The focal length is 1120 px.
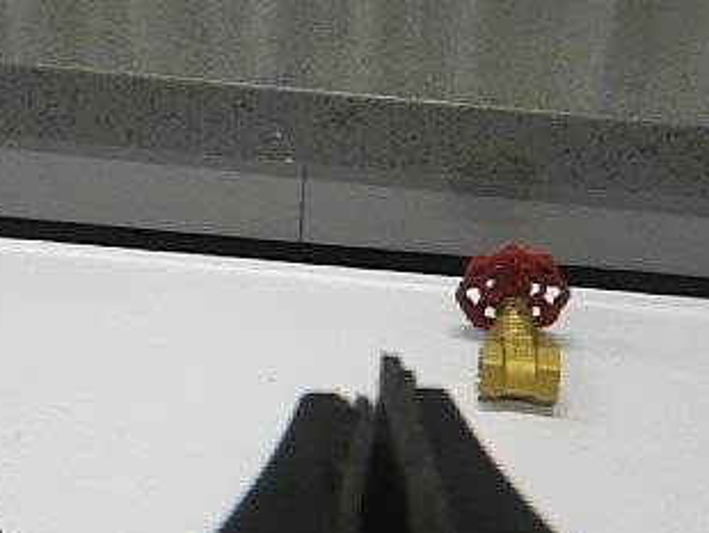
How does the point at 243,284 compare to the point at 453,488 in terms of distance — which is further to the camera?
the point at 243,284

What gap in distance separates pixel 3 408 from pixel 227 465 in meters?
0.099

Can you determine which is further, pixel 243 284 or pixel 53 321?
pixel 243 284

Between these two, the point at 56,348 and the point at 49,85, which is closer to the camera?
the point at 56,348

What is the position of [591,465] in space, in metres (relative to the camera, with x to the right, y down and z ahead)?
(0.095, 0.080, 0.457)

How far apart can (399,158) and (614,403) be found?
16.3 cm

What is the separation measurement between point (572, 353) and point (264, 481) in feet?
1.474

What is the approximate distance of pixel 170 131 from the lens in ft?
1.865

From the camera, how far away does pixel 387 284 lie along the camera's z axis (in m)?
0.585

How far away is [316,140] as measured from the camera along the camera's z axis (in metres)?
0.564

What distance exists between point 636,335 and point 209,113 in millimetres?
240

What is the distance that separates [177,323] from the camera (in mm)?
535

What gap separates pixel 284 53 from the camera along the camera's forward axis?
0.609 meters

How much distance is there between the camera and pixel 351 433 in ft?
0.369

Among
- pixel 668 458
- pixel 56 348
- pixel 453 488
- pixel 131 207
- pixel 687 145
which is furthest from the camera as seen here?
pixel 131 207

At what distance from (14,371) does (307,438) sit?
0.406 metres

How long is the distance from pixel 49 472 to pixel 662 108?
34.2 centimetres

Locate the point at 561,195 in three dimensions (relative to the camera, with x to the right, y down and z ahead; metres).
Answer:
(0.107, -0.037, 0.576)

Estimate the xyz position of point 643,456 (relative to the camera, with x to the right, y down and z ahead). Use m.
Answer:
(0.118, 0.077, 0.463)

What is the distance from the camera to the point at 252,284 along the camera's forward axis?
0.575 metres

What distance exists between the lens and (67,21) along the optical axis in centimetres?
63.5

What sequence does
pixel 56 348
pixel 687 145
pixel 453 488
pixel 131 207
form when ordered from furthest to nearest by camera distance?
1. pixel 131 207
2. pixel 687 145
3. pixel 56 348
4. pixel 453 488

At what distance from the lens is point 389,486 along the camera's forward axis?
0.112 meters
